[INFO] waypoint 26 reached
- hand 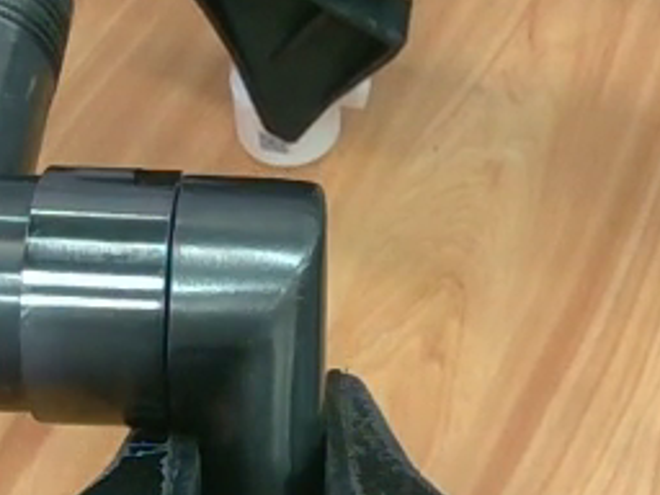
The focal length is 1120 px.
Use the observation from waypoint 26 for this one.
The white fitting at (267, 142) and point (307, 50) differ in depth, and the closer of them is point (307, 50).
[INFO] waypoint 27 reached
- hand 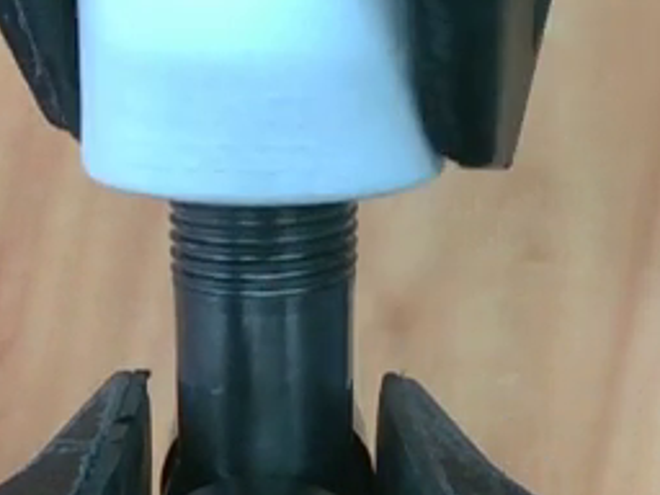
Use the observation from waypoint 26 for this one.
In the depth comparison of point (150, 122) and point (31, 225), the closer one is point (31, 225).
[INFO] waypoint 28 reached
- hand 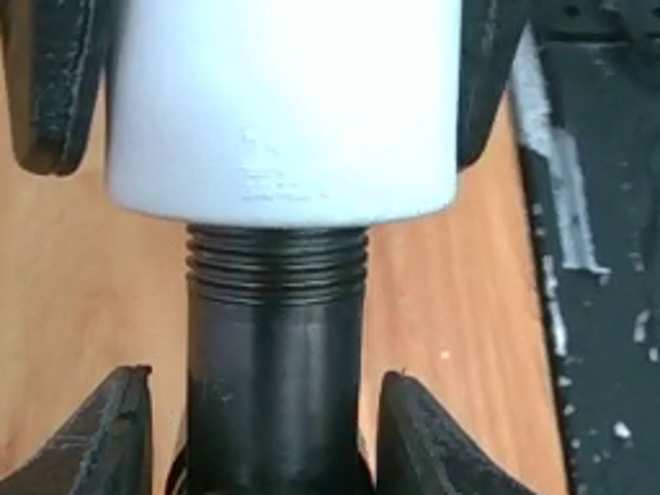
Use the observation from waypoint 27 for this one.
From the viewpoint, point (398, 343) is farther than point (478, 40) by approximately 11.5 in.
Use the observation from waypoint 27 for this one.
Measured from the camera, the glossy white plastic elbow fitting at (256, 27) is 3.8 in away.
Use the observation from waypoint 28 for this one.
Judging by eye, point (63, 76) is 4.2 in from the camera.
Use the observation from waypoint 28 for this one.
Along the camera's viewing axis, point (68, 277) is 16.1 in out.
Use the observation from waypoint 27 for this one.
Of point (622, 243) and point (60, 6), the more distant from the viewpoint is point (622, 243).
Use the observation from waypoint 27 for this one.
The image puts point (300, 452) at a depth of 4.4 in.
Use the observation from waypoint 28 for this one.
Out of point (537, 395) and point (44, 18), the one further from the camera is point (537, 395).
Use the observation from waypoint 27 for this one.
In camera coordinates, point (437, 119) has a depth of 4.1 in.
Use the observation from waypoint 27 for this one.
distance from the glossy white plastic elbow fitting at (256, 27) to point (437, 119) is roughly 0.8 in
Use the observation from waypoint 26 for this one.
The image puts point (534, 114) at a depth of 16.1 in.
